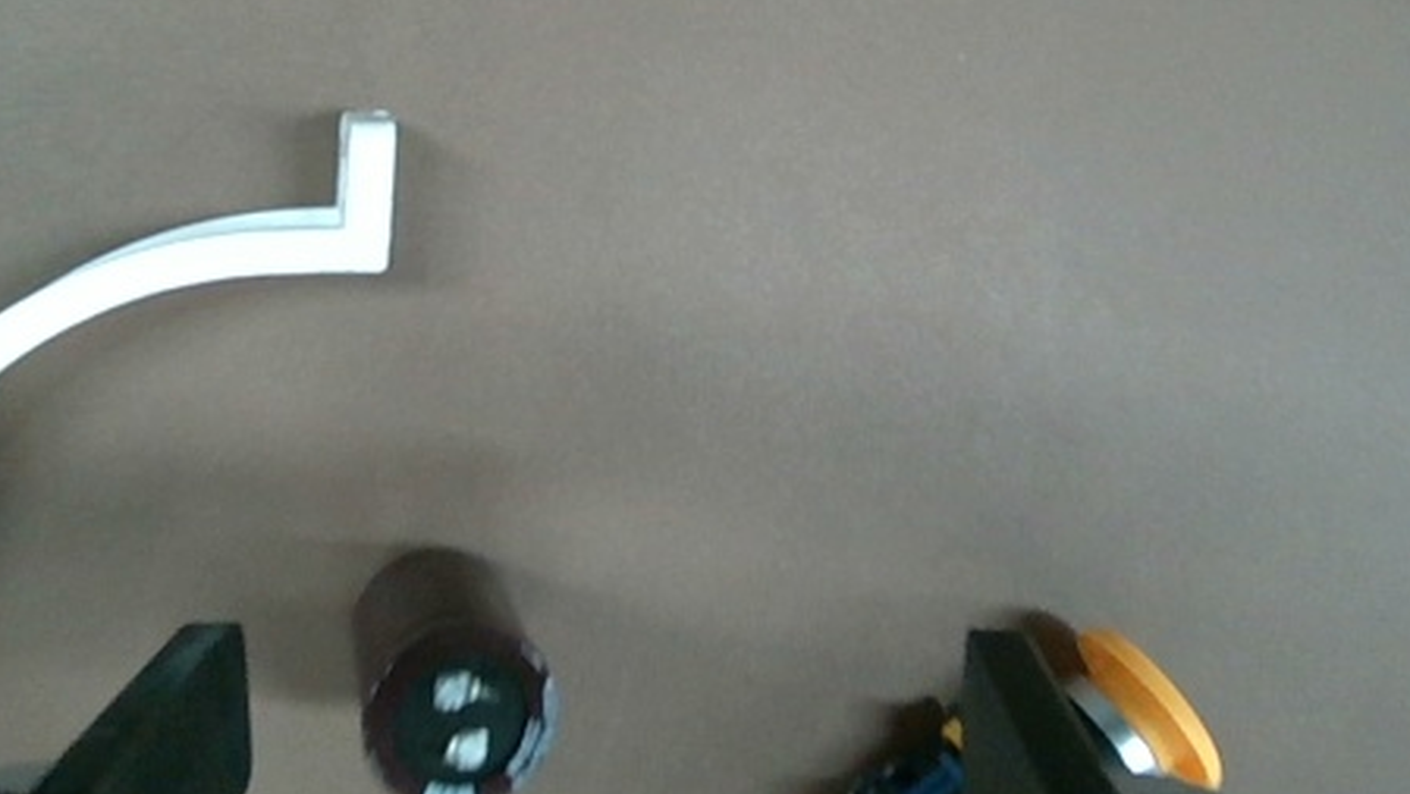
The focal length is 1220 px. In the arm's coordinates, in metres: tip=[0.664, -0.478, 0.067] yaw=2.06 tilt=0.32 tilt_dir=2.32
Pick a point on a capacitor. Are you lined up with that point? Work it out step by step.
Capacitor: at (460, 695)
Where the gripper would land: (513, 562)
Gap right in the image ≈ -0.016 m
Gap up in the image ≈ -0.007 m
Image right, in the arm's axes = (cos(yaw), sin(yaw)) = (cos(2.06), sin(2.06)) = (-0.470, 0.883)
Image up, in the arm's axes = (-sin(yaw), cos(yaw)) = (-0.883, -0.470)
Move = gap right * image right + gap up * image up = -0.016 * (-0.470, 0.883) + (-0.007) * (-0.883, -0.470) = (0.014, -0.011) m
Goal = tip + move = (0.664, -0.478) + (0.014, -0.011) = (0.678, -0.489) m
Length of the move = sqrt(0.014^2 + (-0.011)^2) = 0.018 m
Lined up (within 0.02 m)? 0.018 < 0.02, so yes
